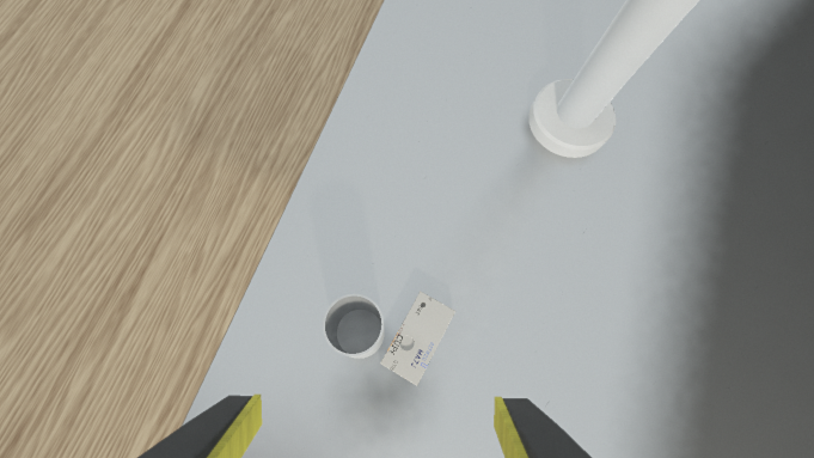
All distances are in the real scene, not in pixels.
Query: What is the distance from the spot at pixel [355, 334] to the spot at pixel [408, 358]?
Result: ~5.5 cm
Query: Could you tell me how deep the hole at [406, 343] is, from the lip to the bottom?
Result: ~0.3 cm
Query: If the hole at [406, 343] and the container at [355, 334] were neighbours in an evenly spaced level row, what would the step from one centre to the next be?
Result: ~4.4 cm
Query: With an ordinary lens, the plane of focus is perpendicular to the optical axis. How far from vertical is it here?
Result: ~72°
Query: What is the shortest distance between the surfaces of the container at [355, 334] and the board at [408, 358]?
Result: ~0.8 cm
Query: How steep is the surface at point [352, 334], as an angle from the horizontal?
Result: ~0°
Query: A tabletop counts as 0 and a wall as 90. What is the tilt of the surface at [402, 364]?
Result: ~0°
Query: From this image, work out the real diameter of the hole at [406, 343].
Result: ~1.3 cm
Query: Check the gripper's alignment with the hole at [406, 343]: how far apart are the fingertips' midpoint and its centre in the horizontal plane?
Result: ~3.9 cm
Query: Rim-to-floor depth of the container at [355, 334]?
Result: ~7.7 cm
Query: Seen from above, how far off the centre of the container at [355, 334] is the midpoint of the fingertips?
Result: ~5.0 cm
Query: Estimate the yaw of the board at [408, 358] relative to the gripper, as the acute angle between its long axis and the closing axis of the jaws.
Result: ~61°
